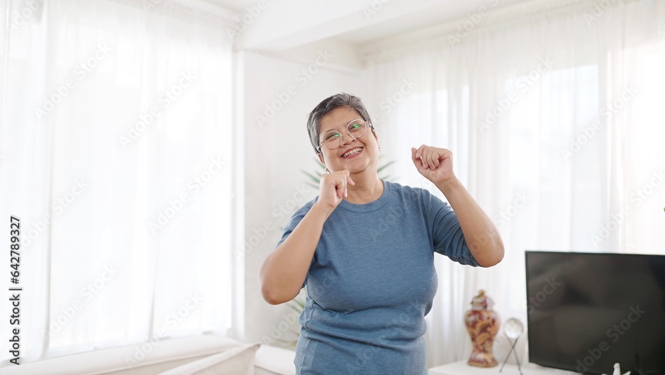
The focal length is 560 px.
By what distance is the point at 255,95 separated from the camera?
12.0 feet

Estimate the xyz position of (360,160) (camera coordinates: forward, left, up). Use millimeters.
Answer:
(1429, -71, 68)

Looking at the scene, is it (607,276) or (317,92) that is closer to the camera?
(607,276)

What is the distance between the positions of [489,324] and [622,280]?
828mm

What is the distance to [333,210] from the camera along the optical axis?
1.32 m

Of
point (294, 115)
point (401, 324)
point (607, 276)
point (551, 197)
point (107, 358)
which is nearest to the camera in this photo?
point (401, 324)

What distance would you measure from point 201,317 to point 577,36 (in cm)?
271

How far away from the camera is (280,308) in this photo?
149 inches

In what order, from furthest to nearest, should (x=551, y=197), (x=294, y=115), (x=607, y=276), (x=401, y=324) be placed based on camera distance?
(x=294, y=115) > (x=551, y=197) > (x=607, y=276) > (x=401, y=324)

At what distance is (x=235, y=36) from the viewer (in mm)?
3604

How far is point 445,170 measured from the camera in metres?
1.34

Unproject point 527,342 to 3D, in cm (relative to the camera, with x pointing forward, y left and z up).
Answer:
(330, -115, -92)

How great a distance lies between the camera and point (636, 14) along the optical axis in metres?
2.93

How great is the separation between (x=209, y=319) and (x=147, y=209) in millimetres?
774

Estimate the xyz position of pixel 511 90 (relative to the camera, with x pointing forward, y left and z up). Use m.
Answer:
(3.44, -1.10, 0.59)

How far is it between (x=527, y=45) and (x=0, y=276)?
3.08 metres

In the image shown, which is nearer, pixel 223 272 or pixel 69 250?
pixel 69 250

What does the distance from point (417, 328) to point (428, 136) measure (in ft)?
8.90

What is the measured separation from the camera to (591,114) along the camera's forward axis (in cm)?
307

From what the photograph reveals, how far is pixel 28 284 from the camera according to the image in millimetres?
2625

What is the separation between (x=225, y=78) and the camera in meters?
3.53

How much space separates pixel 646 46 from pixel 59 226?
10.2 feet

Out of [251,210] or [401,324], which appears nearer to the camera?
[401,324]
